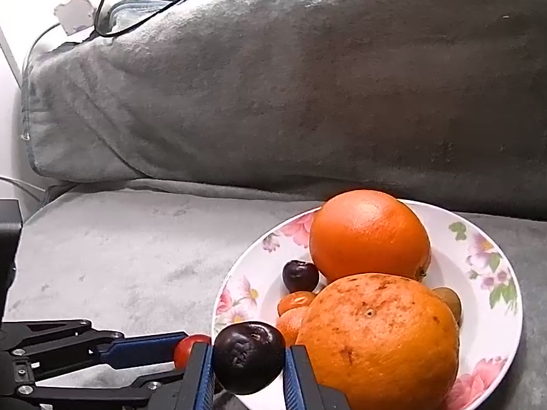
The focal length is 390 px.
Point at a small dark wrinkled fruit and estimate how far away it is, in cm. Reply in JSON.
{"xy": [250, 349], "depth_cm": 11.8}
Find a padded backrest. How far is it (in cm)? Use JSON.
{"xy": [531, 90], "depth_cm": 19.0}
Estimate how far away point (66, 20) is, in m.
0.404
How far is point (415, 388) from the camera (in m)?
0.124
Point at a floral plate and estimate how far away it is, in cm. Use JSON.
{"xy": [469, 262], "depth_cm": 21.0}
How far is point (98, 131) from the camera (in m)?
0.447
